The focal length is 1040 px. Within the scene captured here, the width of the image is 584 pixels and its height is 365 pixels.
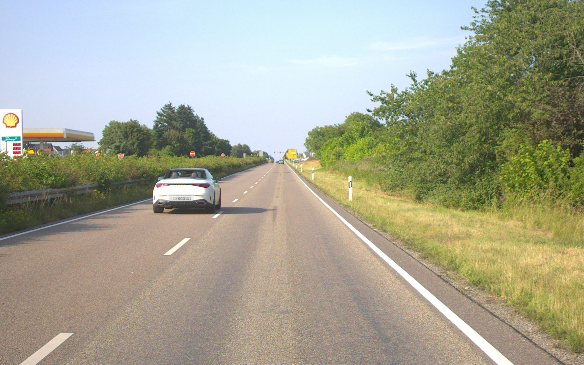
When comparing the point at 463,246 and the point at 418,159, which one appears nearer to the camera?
the point at 463,246

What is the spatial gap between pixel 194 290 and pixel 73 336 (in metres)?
3.51

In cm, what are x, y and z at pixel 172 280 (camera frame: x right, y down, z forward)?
(-155, 132, 1365)

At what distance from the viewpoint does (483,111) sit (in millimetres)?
42861

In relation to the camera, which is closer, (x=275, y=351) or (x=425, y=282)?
(x=275, y=351)

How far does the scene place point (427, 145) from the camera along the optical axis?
44405mm

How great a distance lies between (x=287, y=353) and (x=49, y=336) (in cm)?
225

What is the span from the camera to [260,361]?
811 cm

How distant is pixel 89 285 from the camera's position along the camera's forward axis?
511 inches

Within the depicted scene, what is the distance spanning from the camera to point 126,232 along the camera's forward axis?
22.5m

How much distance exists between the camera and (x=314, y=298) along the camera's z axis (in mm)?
11876

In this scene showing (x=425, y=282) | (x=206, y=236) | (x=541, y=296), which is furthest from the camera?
(x=206, y=236)

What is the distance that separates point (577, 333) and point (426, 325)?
1386 millimetres

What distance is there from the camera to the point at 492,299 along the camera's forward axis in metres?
12.4

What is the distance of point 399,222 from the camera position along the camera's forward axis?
26.3 metres

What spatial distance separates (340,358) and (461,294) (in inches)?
172

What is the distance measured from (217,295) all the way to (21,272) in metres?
3.82

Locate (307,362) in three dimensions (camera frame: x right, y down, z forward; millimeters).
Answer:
(138, 1408, 8053)

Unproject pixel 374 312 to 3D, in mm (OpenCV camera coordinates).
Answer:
(871, 1363, 10696)

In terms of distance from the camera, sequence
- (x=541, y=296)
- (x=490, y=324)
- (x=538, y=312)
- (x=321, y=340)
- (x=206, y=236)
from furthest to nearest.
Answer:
1. (x=206, y=236)
2. (x=541, y=296)
3. (x=538, y=312)
4. (x=490, y=324)
5. (x=321, y=340)

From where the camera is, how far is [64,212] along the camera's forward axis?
28.1 m

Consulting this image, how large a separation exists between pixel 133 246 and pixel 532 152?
23245 millimetres

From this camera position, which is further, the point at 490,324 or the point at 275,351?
the point at 490,324
